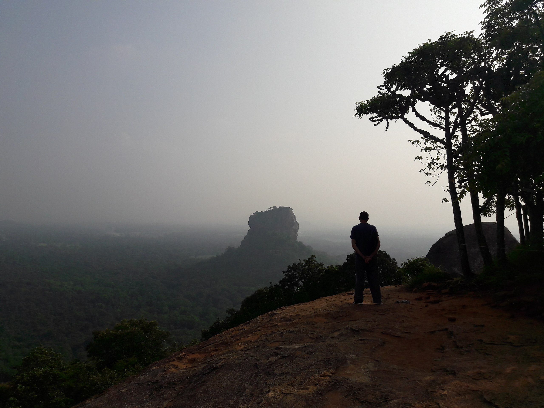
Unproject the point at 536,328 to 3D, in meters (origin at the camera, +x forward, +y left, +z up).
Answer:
(4.30, -3.93, -1.84)

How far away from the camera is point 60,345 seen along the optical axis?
51812 mm

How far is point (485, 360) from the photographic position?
3.55 meters

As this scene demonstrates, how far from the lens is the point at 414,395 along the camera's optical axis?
292 cm

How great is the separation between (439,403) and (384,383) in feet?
1.95

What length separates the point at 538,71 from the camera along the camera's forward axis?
571 cm

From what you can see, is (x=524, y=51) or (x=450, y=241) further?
(x=450, y=241)

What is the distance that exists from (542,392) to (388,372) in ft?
4.58

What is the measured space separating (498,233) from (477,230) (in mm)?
820

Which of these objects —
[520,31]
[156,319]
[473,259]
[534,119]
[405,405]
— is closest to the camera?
[405,405]

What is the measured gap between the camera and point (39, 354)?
76.1 ft

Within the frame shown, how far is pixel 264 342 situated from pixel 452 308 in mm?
3941

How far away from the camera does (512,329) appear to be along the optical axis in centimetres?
435

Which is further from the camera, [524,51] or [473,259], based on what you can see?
[473,259]

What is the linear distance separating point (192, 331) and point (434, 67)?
197 ft

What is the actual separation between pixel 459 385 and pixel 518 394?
0.47 meters

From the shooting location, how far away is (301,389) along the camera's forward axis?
3291 millimetres

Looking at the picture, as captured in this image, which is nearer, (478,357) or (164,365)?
(478,357)

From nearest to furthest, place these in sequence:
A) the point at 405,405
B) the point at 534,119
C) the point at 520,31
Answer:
the point at 405,405
the point at 534,119
the point at 520,31

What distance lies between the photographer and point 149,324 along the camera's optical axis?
29.8m

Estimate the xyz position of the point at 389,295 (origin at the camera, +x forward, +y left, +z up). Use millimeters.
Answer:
(8023, -3264, -2528)

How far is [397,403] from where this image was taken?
2.81 meters

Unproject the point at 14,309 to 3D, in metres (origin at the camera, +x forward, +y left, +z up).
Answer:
(71.56, 63.65, -26.17)
